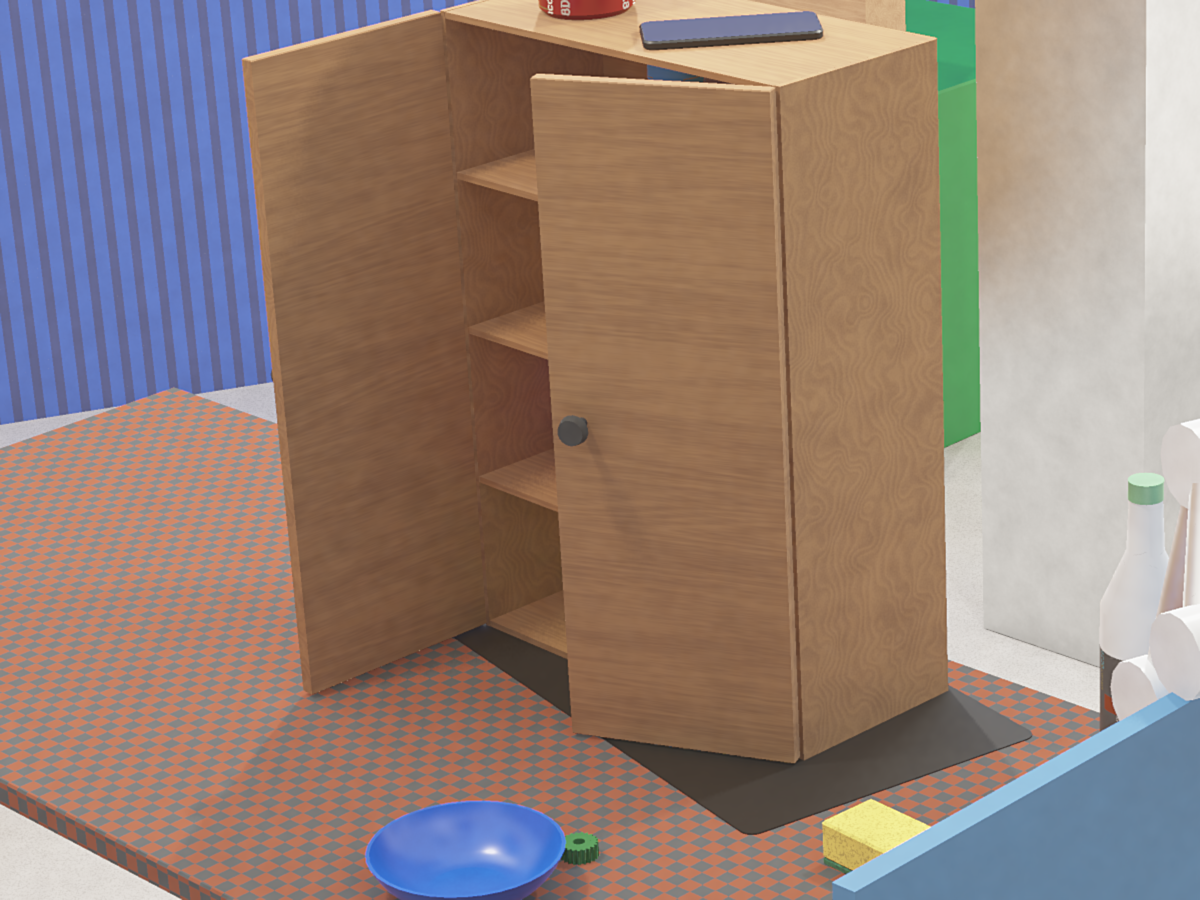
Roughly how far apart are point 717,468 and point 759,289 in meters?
0.174

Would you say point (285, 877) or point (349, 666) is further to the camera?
point (349, 666)

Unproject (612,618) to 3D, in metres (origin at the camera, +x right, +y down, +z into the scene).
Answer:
(0.011, 0.152, 2.938)

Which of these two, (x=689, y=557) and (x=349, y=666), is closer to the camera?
(x=689, y=557)

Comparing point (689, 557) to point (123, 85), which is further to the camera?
point (123, 85)

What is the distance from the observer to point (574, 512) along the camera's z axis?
2.913 metres

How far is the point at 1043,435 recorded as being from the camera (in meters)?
4.954

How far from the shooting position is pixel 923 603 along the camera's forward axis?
2.989 metres

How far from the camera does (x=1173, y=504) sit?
16.095ft

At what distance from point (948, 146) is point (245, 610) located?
8.787 feet

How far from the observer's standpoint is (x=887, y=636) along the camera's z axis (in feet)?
9.730

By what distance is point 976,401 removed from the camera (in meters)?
5.931

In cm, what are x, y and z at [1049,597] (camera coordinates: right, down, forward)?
(69.6, 22.8, 504.5)

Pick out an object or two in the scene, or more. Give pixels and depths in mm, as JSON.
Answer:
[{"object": "phone", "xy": [730, 30], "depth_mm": 2853}, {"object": "gear", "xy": [580, 848], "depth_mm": 2771}]

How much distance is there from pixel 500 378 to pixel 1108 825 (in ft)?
3.280

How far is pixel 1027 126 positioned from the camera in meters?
4.796

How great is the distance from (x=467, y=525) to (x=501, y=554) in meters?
0.057

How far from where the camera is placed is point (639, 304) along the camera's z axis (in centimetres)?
281.1
